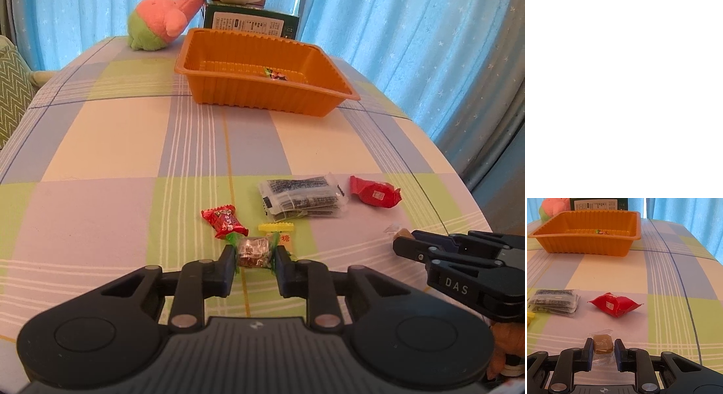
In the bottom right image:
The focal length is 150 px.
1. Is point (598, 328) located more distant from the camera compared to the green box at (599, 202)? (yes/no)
No.
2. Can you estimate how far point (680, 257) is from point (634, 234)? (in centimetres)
13.5 cm.
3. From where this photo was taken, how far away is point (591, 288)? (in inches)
10.5 in.
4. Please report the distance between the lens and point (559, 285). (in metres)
0.267 m.
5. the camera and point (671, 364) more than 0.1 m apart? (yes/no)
No.
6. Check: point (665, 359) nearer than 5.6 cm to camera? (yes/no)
No.
